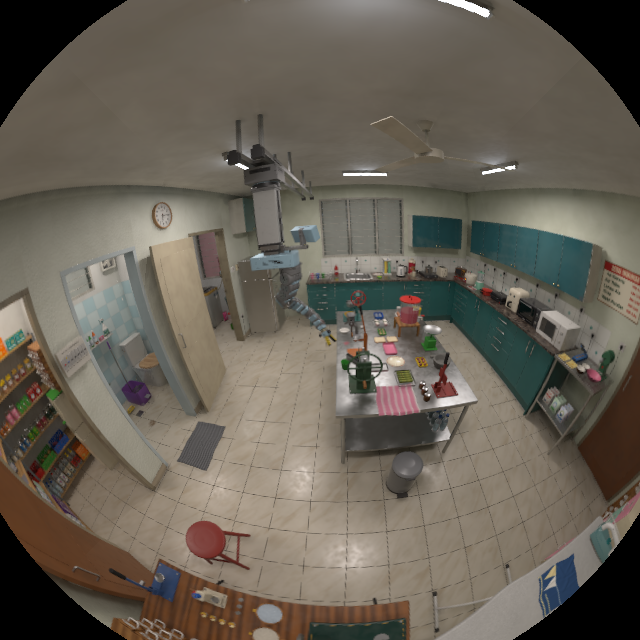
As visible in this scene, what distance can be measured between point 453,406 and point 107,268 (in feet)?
14.449

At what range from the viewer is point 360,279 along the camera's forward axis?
3981 millimetres

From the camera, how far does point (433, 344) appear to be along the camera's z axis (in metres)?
1.997

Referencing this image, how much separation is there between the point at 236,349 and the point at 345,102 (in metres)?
3.829

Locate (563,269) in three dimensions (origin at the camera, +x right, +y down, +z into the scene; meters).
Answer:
(2.669, -0.554, 1.371)

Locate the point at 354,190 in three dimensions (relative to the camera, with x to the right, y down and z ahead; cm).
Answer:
(65.7, -246.6, 376.7)

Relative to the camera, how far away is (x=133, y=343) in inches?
104.92

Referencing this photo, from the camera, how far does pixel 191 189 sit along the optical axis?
2.270 metres

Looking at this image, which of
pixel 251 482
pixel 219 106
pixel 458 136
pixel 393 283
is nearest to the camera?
pixel 219 106

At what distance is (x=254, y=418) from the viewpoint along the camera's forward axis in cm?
237.4

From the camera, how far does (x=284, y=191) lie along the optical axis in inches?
151.75

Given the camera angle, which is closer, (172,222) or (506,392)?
(172,222)

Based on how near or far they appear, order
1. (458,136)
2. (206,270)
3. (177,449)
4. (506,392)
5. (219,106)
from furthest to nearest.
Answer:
(206,270) > (506,392) > (177,449) > (458,136) > (219,106)

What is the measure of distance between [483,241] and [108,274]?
6.051 meters

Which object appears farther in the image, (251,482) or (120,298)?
(120,298)

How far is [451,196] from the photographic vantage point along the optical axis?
3580mm

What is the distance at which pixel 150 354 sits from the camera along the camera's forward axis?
2.885 meters

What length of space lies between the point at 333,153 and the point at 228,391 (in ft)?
10.300

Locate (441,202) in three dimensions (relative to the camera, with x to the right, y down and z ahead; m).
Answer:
(2.462, -2.381, 3.670)

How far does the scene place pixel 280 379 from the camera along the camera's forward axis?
302.1cm

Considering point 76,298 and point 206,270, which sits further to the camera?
point 206,270

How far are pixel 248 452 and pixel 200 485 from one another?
2.060 feet

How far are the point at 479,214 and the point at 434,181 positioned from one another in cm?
125.5
